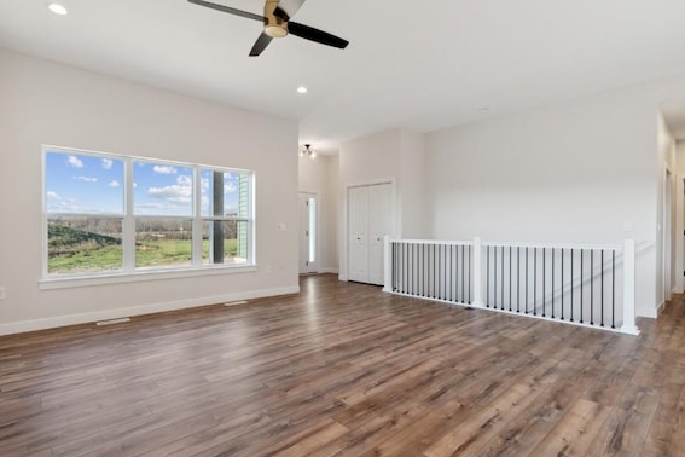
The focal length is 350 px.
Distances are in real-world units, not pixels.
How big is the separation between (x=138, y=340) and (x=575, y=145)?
6.33 metres

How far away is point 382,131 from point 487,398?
18.2 ft

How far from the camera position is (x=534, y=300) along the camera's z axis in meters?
5.32

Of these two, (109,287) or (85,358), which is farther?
(109,287)

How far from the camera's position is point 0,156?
3541 mm

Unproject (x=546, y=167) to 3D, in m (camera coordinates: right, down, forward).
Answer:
(3.21, -0.96, 5.67)

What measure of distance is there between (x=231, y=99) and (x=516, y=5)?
3.70 metres

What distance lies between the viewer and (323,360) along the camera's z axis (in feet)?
9.89

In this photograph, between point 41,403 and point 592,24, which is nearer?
point 41,403

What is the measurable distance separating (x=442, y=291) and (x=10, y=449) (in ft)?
20.2

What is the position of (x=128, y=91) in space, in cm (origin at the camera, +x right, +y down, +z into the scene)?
(-276, -177, 437)

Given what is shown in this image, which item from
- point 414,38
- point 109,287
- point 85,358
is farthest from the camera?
point 109,287

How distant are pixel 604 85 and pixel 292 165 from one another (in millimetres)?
4633

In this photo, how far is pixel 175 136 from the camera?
4807mm

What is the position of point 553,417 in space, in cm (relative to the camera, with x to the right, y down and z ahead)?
(128, 115, 220)

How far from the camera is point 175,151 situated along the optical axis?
4.81 metres

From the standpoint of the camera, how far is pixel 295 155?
243 inches

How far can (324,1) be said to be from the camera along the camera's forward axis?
2.92m

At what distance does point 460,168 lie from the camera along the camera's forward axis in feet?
22.0

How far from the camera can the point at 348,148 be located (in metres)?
7.76

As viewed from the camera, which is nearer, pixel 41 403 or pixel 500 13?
pixel 41 403

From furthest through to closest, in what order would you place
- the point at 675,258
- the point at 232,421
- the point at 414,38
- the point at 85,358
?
1. the point at 675,258
2. the point at 414,38
3. the point at 85,358
4. the point at 232,421

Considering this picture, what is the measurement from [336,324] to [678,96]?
5060mm
